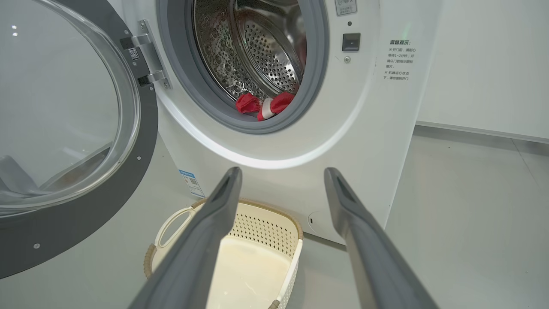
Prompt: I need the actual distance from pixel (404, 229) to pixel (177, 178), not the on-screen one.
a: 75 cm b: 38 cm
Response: a

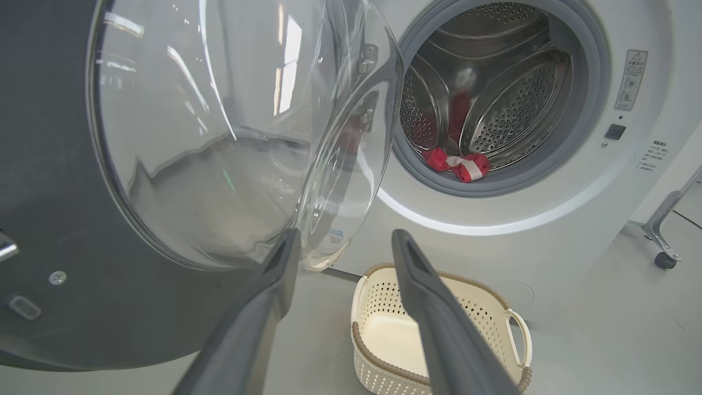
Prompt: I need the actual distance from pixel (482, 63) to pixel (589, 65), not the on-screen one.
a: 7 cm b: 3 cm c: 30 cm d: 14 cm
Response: c

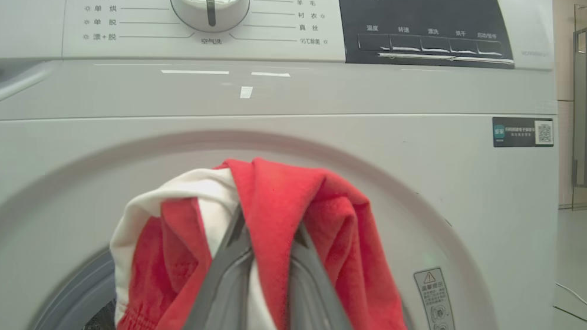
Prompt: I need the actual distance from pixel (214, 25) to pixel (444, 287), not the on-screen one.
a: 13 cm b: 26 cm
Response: b

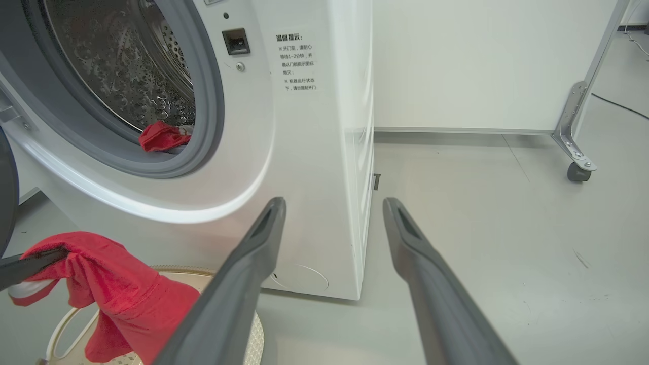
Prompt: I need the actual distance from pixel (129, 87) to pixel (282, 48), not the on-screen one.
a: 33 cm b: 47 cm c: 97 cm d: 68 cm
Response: b

